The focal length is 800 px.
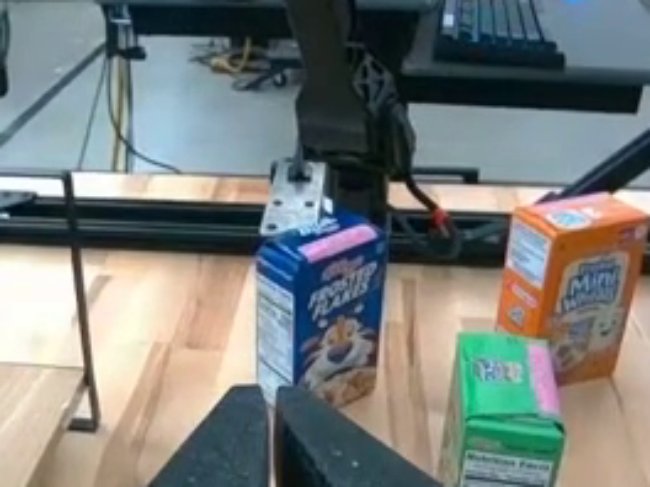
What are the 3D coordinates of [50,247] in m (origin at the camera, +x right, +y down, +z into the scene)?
(-0.255, 0.003, 0.713)

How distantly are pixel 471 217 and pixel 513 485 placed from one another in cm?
42.4

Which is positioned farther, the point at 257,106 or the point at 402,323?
the point at 257,106

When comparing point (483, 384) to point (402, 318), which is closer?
point (483, 384)

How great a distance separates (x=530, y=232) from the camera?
0.528 meters

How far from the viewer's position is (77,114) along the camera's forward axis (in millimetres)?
3580

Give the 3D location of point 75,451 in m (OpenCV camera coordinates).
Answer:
(-0.157, 0.131, 0.480)

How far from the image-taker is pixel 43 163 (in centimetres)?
307.3

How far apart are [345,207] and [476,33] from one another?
48.9 centimetres

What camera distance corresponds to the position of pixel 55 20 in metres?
4.877

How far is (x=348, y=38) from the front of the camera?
23.19 inches

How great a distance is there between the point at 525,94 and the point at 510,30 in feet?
0.365

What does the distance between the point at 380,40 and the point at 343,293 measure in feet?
2.233

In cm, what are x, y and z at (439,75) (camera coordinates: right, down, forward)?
(13.9, -21.3, 105.9)

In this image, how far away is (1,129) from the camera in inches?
133.48

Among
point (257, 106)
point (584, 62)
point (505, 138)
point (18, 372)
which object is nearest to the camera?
point (18, 372)

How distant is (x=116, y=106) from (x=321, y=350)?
0.928 m

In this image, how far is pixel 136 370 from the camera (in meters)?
0.558

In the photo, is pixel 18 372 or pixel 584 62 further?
pixel 584 62

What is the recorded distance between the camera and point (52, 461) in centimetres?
46.9

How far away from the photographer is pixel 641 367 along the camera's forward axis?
0.595 meters

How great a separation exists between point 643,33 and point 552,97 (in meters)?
0.238

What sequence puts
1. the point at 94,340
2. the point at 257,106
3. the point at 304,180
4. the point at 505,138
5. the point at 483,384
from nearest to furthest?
the point at 483,384, the point at 94,340, the point at 304,180, the point at 505,138, the point at 257,106
